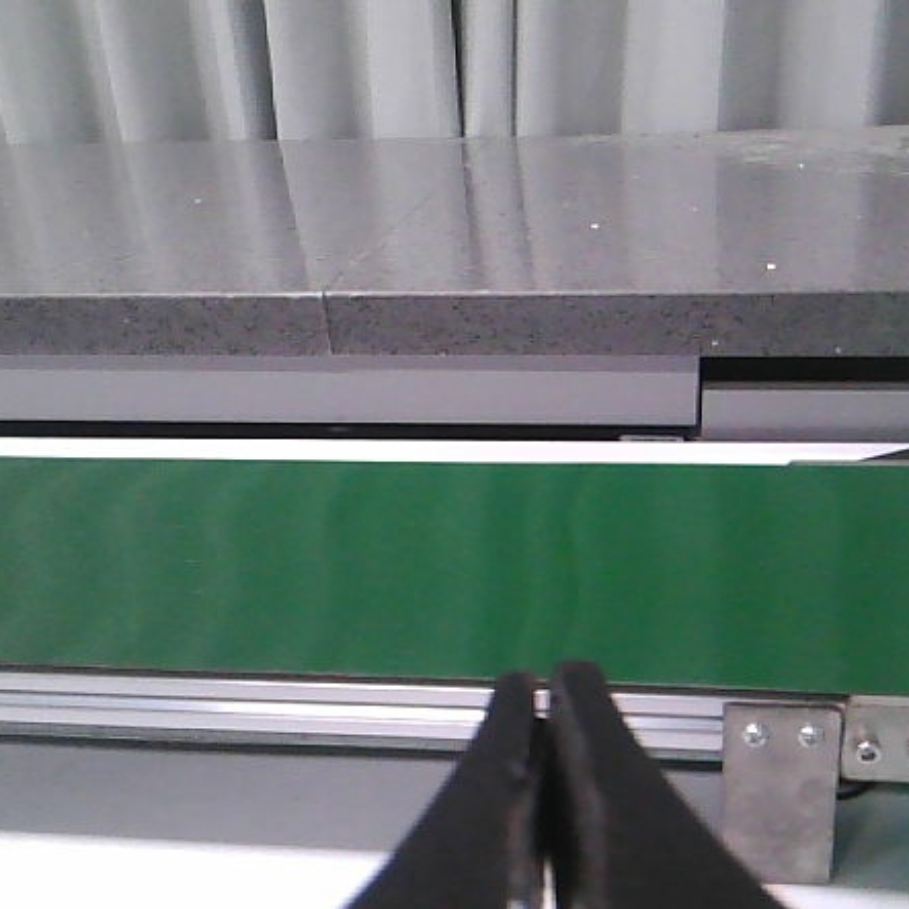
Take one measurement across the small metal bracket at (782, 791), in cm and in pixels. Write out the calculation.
True size ≈ 3.2 cm
Endpoints: (724, 788), (835, 795)
Size in the image = sqrt((835 - 724)^2 + (795 - 788)^2) = 111 px
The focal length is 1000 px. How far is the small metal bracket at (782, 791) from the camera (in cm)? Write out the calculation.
Depth = focal length * true size / size in the image = 1000 * 3.2 / 111 = 28.8 cm
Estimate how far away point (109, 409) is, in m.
0.641
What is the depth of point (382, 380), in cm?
61.4
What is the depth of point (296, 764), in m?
0.379
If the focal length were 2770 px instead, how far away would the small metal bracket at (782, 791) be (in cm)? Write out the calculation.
Depth = focal length * true size / size in the image = 2770 * 3.2 / 111 = 79.9 cm
